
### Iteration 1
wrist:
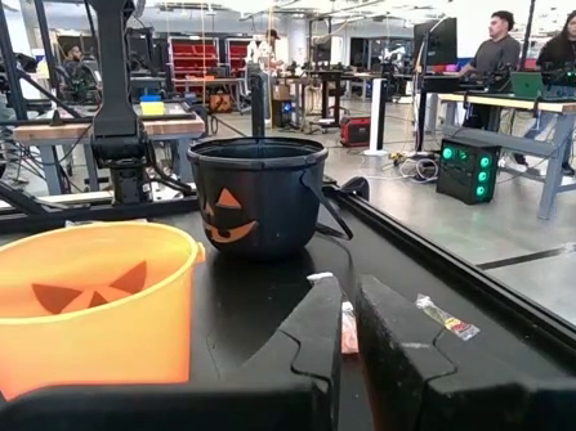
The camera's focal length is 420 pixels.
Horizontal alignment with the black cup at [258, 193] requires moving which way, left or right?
Left.

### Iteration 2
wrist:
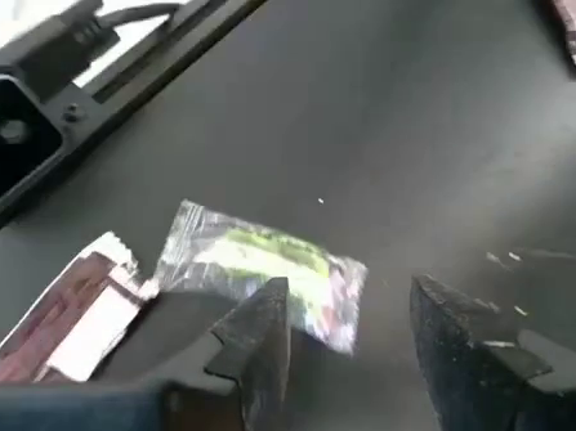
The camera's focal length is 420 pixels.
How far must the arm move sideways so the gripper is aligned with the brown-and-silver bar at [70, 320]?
9.1 cm to the left.
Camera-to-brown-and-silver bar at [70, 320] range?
About 14.1 cm.

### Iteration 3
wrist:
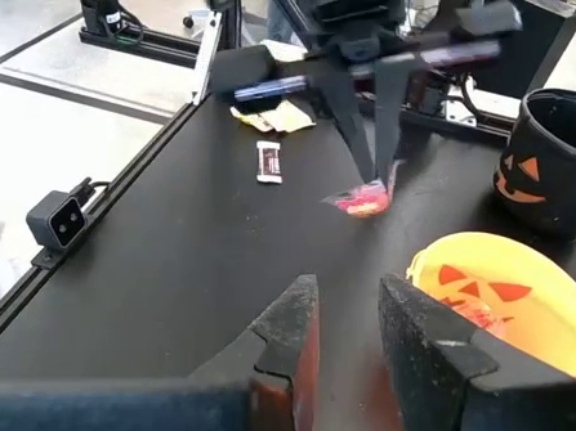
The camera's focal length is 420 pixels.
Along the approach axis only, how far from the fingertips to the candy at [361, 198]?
About 14.5 cm.
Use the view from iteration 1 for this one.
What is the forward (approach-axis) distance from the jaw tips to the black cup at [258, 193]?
About 36.0 cm.
